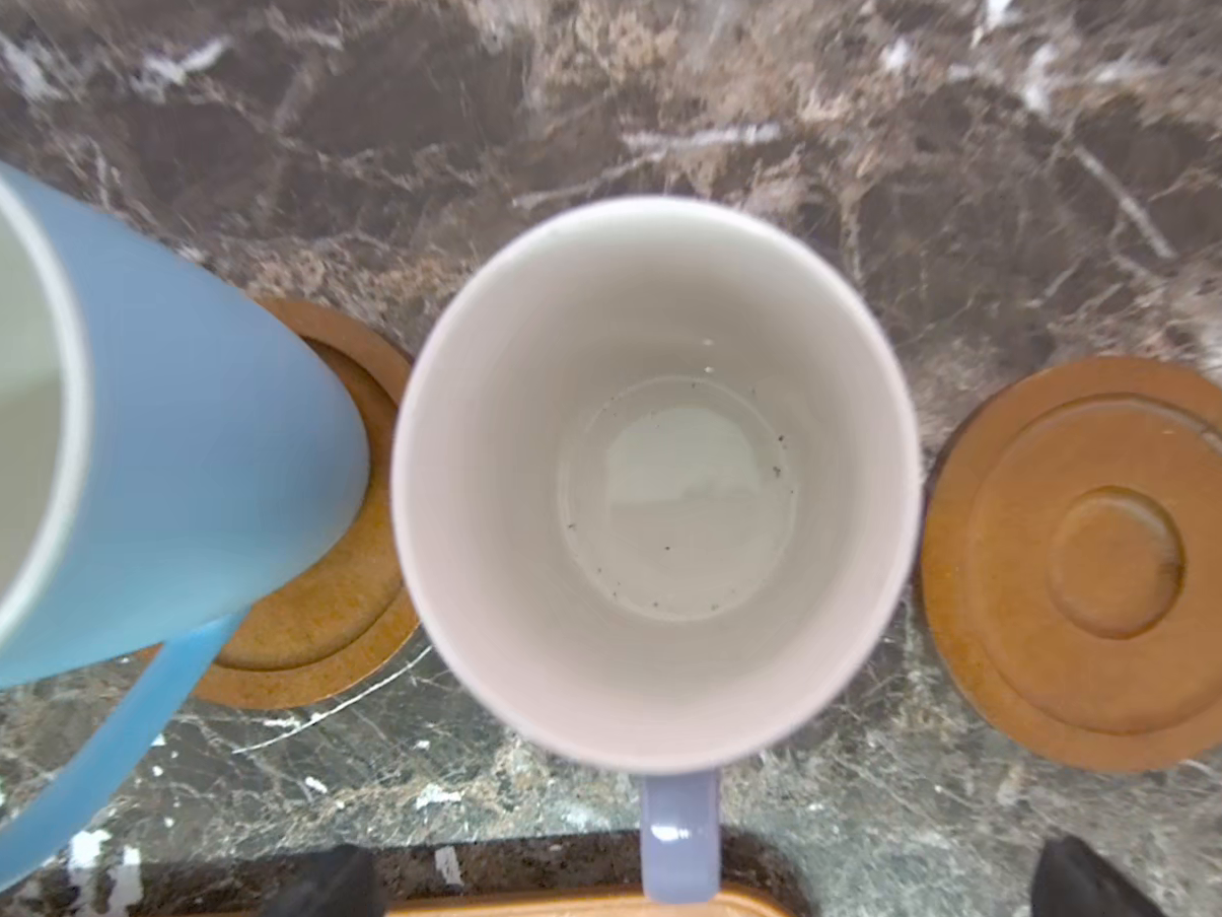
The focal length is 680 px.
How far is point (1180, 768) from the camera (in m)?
0.202
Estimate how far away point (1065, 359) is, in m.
0.204
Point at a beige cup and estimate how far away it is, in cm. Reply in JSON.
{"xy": [657, 475], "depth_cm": 19.8}
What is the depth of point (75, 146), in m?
0.208
